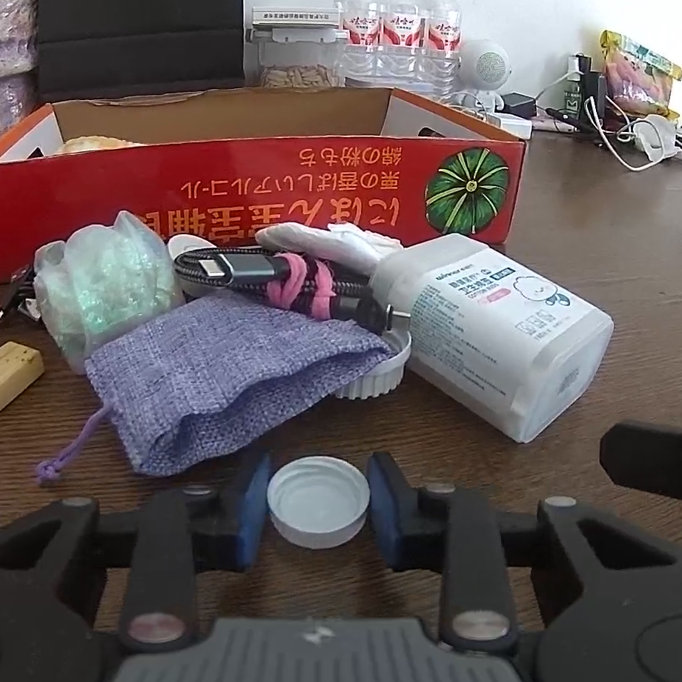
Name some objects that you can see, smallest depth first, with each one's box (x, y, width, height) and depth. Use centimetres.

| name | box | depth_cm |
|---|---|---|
| purple drawstring pouch | [36, 292, 356, 191] | 16.9 |
| white plastic bottle | [371, 234, 243, 209] | 18.0 |
| crumpled plastic bag | [34, 211, 148, 163] | 19.1 |
| black cable | [173, 247, 195, 53] | 22.6 |

